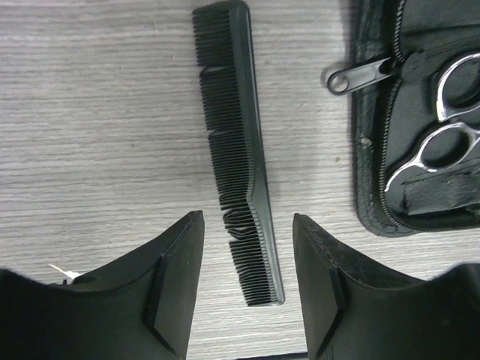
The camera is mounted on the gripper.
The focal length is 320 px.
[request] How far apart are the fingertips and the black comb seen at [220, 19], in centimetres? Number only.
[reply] 8.4
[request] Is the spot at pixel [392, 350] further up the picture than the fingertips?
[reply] no
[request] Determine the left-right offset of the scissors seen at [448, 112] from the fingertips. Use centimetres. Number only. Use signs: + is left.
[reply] -8.6
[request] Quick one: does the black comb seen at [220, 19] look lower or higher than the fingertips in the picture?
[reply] higher
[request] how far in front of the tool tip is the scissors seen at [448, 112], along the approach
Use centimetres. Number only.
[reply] 2.7
